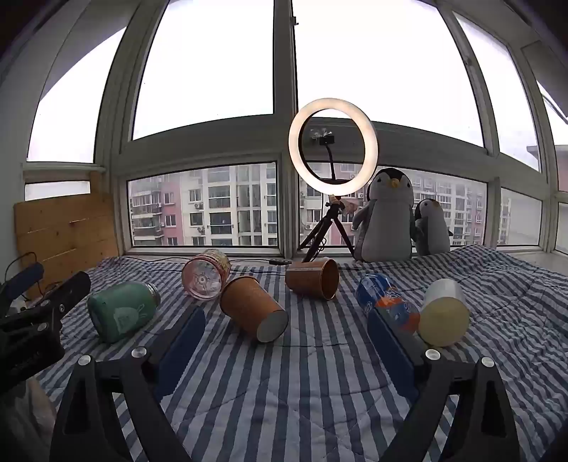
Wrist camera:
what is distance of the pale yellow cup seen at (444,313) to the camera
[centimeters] ~21.2 centimeters.
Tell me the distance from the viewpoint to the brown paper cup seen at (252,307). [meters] ~0.268 meters.
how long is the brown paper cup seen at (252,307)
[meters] ~0.104 meters.
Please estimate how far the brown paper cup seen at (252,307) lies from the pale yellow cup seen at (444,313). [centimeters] ~24.7 centimeters.
